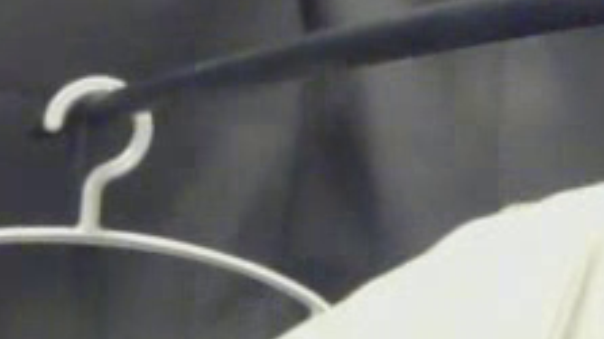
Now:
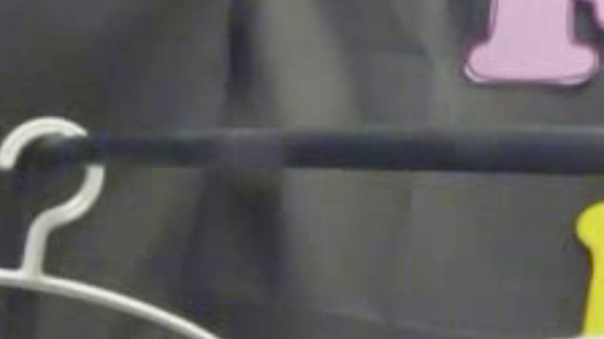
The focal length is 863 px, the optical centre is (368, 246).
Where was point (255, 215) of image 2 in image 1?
[346, 170]
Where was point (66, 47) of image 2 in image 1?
[133, 29]
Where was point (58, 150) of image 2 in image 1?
[103, 105]
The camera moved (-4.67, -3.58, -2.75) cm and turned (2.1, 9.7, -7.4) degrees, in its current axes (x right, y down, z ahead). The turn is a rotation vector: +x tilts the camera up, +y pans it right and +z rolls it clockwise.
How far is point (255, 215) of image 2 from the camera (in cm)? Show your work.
Match in image 1: (346, 170)
Lens distortion: too large to triangulate
Depth by eye ~ 110.6 cm
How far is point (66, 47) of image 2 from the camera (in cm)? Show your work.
Match in image 1: (133, 29)
Lens distortion: too large to triangulate
Depth by eye ~ 95.7 cm
